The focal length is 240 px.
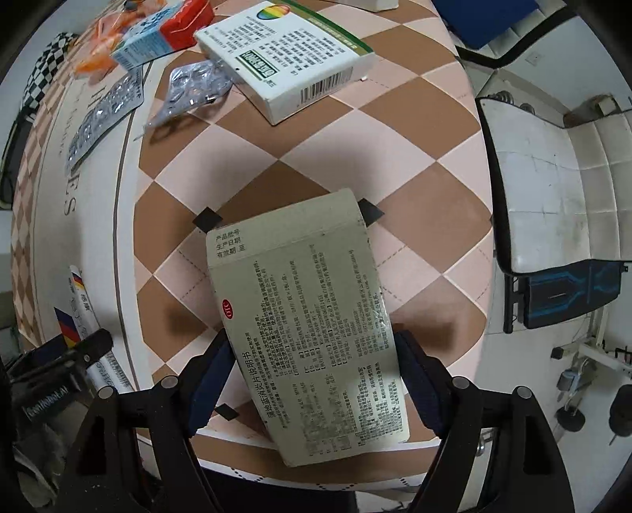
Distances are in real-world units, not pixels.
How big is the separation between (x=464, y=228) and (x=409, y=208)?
34 millimetres

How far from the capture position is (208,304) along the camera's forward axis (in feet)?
0.431

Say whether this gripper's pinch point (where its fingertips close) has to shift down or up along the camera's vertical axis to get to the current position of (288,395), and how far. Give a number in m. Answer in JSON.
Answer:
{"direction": "down", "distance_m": 0.021}

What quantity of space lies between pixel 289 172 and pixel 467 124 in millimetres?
115

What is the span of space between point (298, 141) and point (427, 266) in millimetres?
96

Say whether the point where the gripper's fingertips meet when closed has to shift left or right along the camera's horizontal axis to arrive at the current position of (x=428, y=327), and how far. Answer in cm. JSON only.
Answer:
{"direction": "right", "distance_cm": 6.2}

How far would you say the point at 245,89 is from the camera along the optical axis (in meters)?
0.104

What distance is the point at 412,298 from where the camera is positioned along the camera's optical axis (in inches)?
4.73

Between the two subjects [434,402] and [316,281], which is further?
[316,281]

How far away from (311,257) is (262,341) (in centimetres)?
4.1

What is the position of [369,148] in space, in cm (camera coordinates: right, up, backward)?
(3.0, 6.4, -11.6)

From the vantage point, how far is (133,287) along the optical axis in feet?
0.445

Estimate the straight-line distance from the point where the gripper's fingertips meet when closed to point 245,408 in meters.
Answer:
0.070

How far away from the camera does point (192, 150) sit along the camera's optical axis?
0.125 meters

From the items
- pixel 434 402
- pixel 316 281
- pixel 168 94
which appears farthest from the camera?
pixel 168 94

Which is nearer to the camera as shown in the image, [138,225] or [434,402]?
[434,402]

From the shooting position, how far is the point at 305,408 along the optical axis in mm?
100

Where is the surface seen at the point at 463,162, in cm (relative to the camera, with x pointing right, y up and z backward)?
(8.6, 6.1, -11.1)

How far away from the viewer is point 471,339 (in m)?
0.118

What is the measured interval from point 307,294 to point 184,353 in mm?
100

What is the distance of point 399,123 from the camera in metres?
0.113

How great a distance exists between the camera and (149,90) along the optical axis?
0.126 m

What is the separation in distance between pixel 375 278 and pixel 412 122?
0.093m

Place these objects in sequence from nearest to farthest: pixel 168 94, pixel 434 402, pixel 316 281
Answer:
pixel 434 402 → pixel 316 281 → pixel 168 94

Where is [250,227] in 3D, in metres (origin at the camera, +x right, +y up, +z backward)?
(-0.026, 0.017, -0.097)

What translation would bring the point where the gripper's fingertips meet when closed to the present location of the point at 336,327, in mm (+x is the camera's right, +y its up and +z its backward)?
(8, 12, 32)
